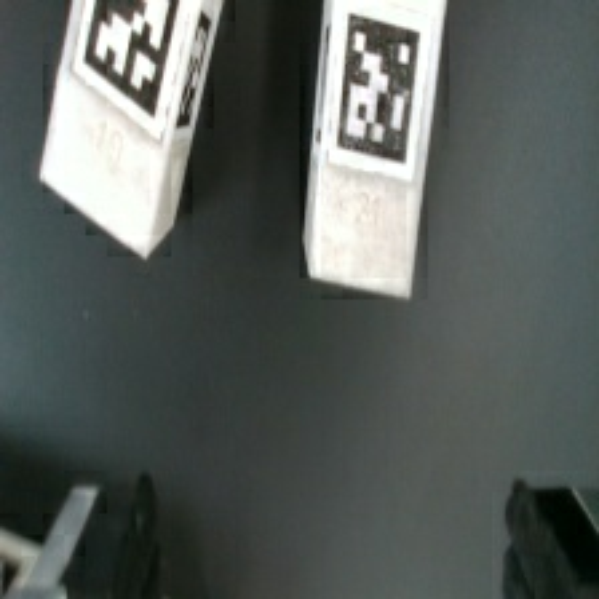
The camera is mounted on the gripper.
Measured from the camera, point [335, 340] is 6.2 inches away.
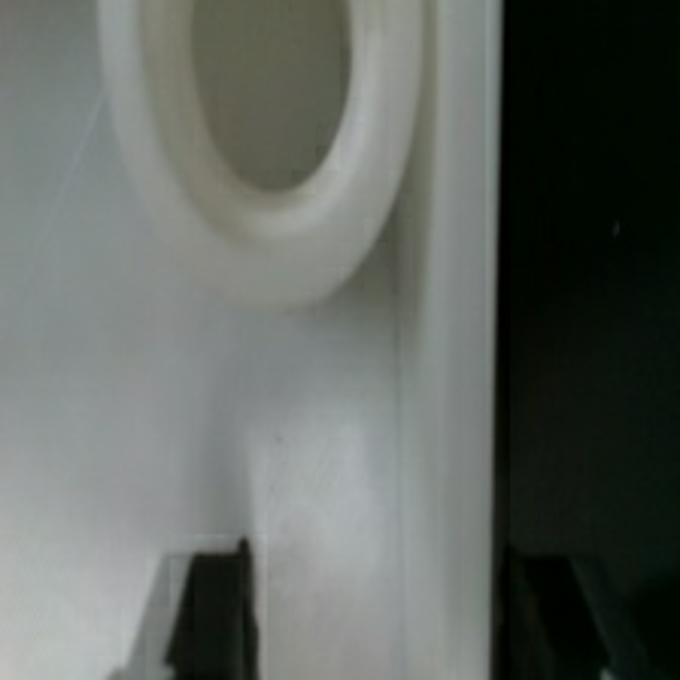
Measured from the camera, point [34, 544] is 3.5 inches away.
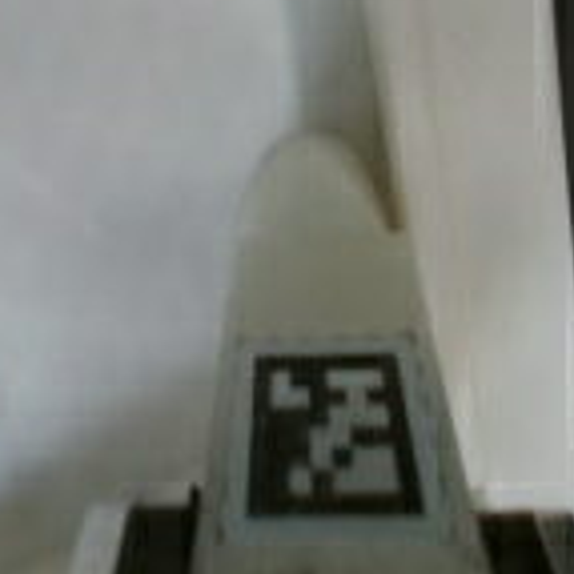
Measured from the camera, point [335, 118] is 5.1 inches away.
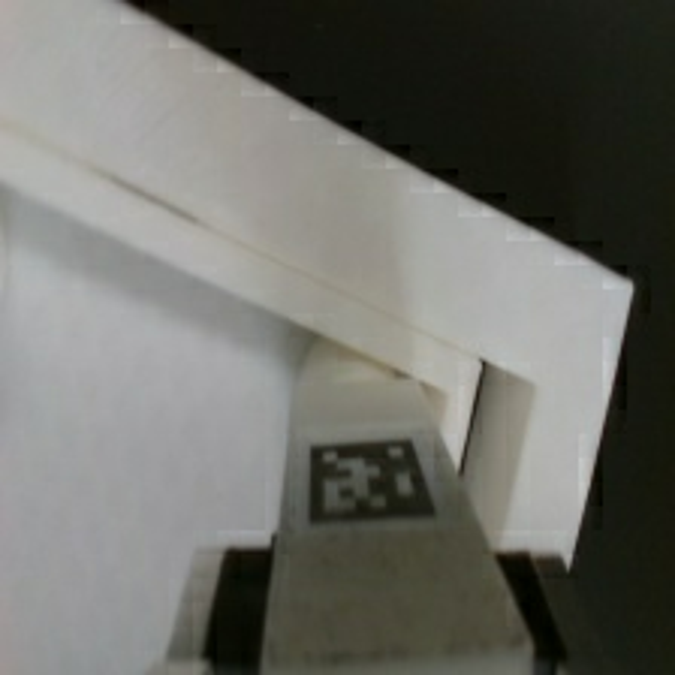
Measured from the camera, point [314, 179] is 4.3 inches away.
